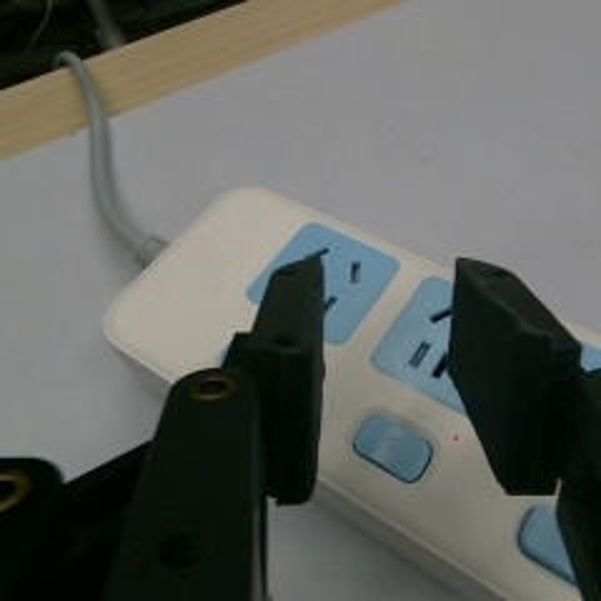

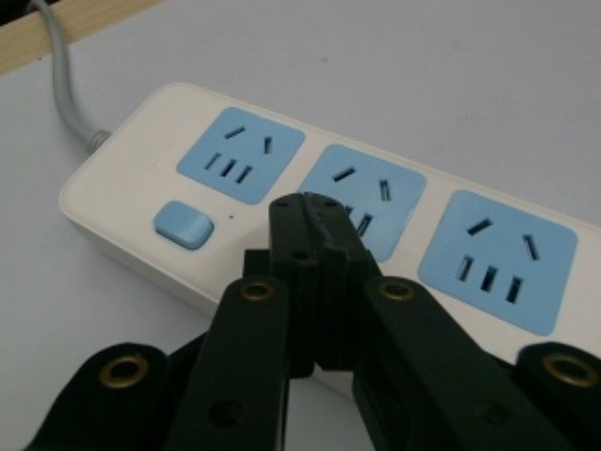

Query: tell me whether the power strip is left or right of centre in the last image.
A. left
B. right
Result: B.
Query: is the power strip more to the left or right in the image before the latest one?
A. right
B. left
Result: A.
